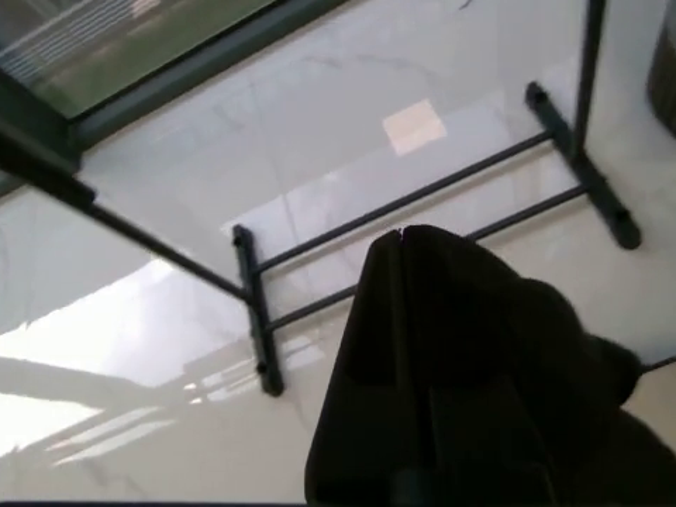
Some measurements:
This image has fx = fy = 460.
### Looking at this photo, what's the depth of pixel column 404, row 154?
around 1074 mm

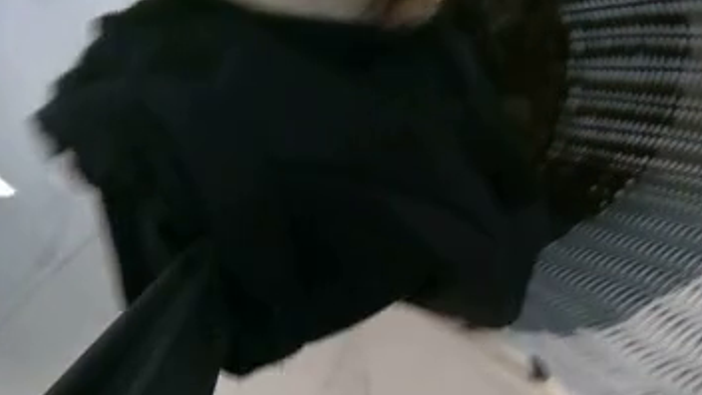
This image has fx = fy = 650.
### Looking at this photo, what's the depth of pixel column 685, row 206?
around 510 mm

